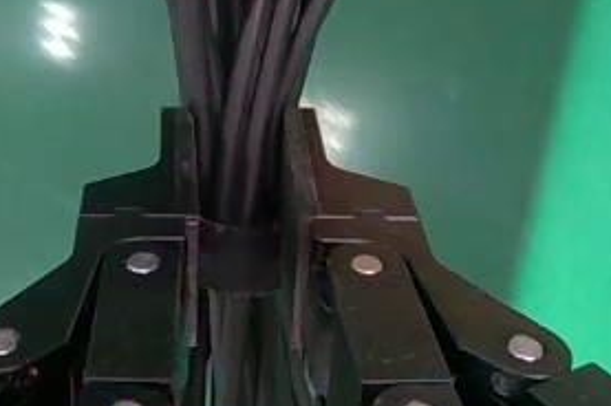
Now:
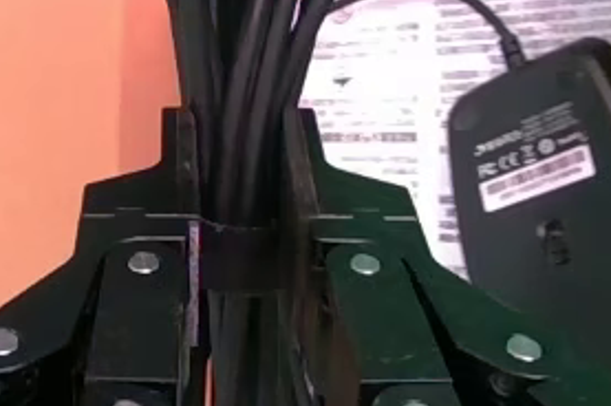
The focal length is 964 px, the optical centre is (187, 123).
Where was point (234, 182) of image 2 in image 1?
moved
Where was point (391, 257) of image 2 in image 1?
on the gripper
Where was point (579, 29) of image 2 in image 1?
out of view
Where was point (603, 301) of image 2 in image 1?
out of view
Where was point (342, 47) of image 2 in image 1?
out of view
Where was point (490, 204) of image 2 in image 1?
out of view
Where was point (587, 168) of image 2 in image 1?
out of view
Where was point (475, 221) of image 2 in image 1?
out of view
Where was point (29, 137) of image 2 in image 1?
out of view
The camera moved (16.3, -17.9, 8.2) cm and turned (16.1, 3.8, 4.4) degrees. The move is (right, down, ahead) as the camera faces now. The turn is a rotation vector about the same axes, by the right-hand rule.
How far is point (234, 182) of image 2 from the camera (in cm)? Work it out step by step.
In image 1: it moved, so can't triangulate
Estimated depth ≈ 15.5 cm
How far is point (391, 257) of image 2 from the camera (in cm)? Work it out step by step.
In image 1: it moves with the camera, so can't triangulate
Estimated depth ≈ 12.2 cm
